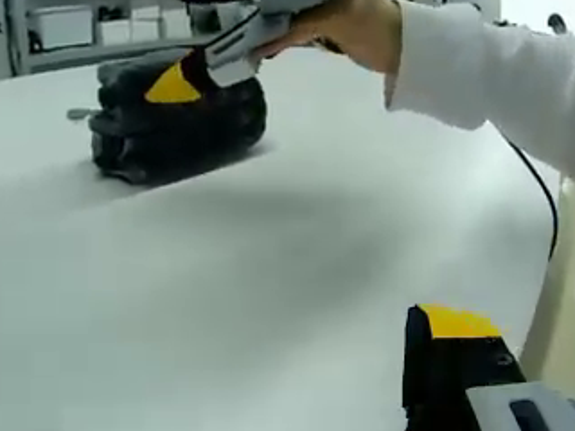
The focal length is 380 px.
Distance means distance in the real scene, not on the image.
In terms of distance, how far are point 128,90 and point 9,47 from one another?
255.5cm

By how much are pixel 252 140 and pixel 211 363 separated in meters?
0.281

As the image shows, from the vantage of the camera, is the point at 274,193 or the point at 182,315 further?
the point at 274,193

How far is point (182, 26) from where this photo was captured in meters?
2.509

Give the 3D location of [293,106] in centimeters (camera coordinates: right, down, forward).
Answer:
(1.3, -17.2, 59.5)

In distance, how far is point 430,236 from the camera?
285 mm

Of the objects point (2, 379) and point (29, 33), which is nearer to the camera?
point (2, 379)

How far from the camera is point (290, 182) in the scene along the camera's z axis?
0.353 metres

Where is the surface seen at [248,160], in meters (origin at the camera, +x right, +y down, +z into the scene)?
(-0.040, -0.057, 0.392)

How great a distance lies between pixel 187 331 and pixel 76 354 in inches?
2.30

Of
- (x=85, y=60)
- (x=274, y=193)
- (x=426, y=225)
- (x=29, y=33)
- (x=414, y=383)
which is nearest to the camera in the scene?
(x=414, y=383)

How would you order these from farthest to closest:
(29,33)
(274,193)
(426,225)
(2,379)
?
(29,33), (274,193), (426,225), (2,379)

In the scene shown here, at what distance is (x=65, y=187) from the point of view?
11.93 inches

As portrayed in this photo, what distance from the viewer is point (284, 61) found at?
104.8 cm

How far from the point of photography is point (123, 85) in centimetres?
29.0

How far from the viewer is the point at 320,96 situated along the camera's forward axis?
669mm

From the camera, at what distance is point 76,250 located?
23.0 cm

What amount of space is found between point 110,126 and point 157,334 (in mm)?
211

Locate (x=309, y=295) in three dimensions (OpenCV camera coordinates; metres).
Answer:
(0.015, 0.047, 0.223)

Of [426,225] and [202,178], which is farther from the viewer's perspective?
[202,178]

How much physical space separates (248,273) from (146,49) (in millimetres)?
2601

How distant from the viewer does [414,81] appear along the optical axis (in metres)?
0.253

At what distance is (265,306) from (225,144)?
0.717 ft
